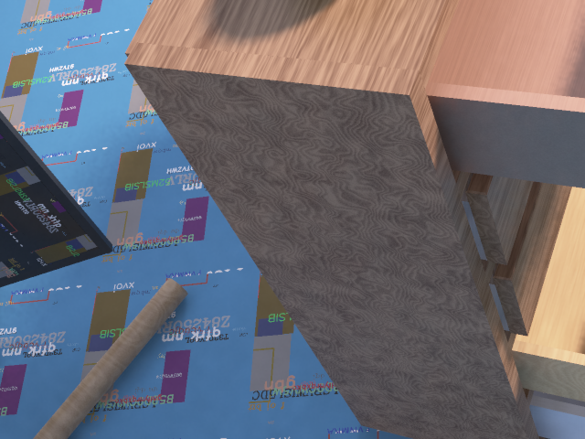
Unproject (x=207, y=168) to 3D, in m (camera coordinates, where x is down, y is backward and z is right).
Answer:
(-0.029, -0.637, -0.049)

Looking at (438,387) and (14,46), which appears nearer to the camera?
(438,387)

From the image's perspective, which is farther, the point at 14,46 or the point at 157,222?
the point at 14,46

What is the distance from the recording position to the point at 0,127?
2.875 ft

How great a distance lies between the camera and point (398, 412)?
2.921 ft

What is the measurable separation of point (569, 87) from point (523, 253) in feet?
0.432

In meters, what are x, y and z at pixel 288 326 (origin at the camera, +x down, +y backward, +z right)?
(0.100, -1.032, -0.004)

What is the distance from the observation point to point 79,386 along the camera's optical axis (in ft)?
3.405

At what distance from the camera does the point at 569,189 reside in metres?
0.771

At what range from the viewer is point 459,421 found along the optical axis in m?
0.854

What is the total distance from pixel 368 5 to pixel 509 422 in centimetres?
39.8

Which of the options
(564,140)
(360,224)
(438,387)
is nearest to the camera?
(564,140)

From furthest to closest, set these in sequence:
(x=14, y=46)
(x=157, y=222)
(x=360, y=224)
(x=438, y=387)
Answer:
(x=14, y=46), (x=157, y=222), (x=438, y=387), (x=360, y=224)

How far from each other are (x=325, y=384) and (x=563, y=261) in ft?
0.826

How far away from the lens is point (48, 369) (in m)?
1.090

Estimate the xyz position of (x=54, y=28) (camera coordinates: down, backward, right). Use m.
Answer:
(-0.237, -1.367, -0.296)

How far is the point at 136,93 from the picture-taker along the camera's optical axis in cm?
126.1

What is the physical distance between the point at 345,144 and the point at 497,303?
0.203m

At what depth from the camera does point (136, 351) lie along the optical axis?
41.42 inches

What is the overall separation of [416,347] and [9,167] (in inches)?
15.00

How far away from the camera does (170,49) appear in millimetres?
563

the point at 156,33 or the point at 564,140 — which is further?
the point at 156,33

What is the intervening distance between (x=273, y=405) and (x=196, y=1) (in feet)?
1.648
